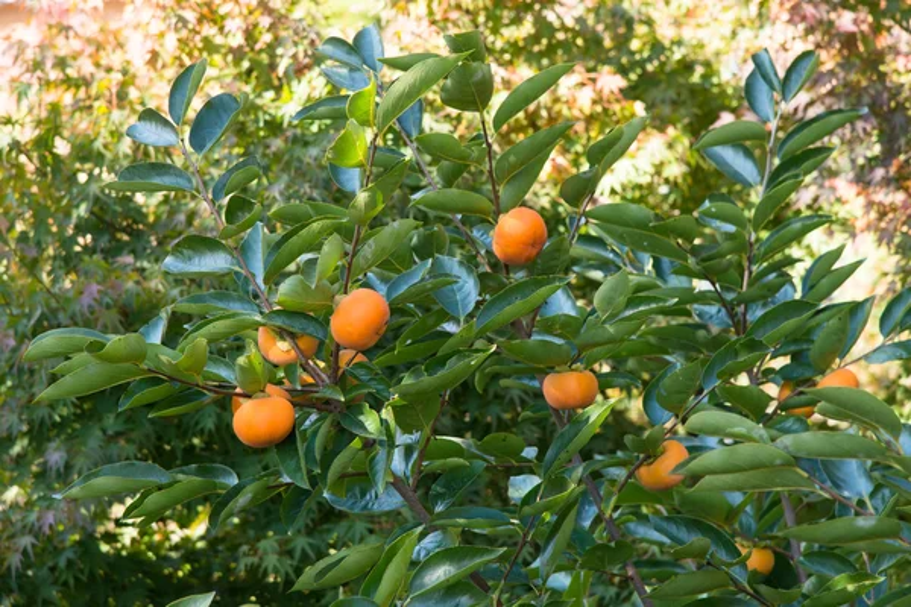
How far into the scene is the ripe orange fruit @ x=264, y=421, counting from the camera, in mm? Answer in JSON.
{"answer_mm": 1788}

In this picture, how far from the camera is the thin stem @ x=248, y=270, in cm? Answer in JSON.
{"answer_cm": 189.2}

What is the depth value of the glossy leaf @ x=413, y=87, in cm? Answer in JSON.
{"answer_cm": 174.3}

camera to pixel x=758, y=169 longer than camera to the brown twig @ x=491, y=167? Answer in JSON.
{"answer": true}

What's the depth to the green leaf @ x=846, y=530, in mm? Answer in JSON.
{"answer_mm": 1814}

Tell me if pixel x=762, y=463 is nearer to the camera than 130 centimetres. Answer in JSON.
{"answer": false}

